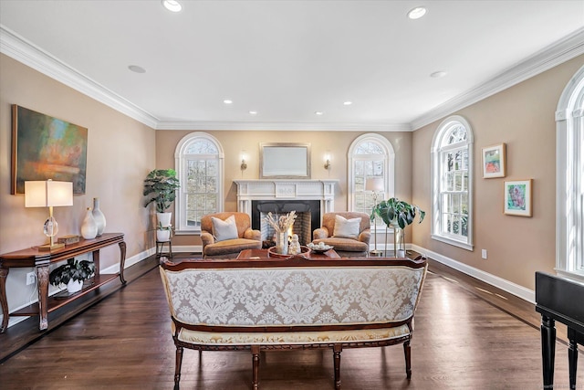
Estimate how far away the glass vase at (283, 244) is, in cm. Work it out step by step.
Endpoints: (282, 231), (282, 254)
Real size ≈ 28.0 cm
Size in the image = 254 − 231 = 23 px
Focal length ≈ 260 px
Depth = focal length × real size ÷ size in the image = 260 × 28.0 ÷ 23 = 316.5 cm
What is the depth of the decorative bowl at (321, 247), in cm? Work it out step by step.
Endpoints: (307, 247), (333, 247)
Real size ≈ 34.4 cm
Size in the image = 333 − 307 = 26 px
Depth = focal length × real size ÷ size in the image = 260 × 34.4 ÷ 26 = 344.0 cm
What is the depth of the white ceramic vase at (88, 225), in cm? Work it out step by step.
Endpoints: (89, 207), (88, 239)
Real size ≈ 39.4 cm
Size in the image = √((89 − 88)² + (239 − 207)²) = 32 px
Depth = focal length × real size ÷ size in the image = 260 × 39.4 ÷ 32 = 320.1 cm
